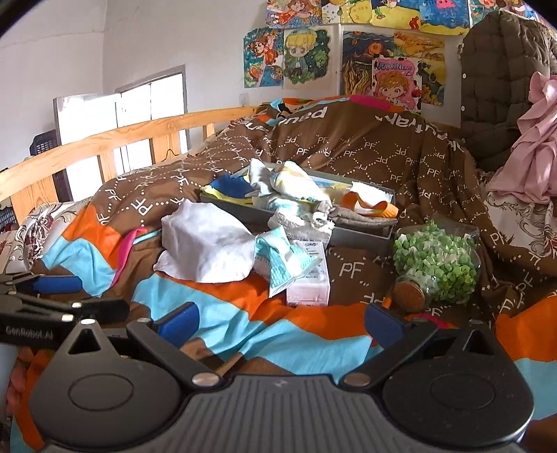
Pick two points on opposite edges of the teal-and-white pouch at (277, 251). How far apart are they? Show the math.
Real span ≈ 6.5 cm
Endpoints: (265, 232), (296, 279)
Apparent span = √((296 − 265)² + (279 − 232)²) = 56 px
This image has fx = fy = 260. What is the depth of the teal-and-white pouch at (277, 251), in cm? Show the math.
Depth = focal length × real span ÷ apparent span = 260 × 6.5 ÷ 56 = 30.2 cm
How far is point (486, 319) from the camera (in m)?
0.234
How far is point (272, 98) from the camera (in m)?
1.271
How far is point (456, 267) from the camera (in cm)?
27.6
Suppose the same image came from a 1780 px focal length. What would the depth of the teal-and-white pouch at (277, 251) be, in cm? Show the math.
Depth = focal length × real span ÷ apparent span = 1780 × 6.5 ÷ 56 = 206.6 cm
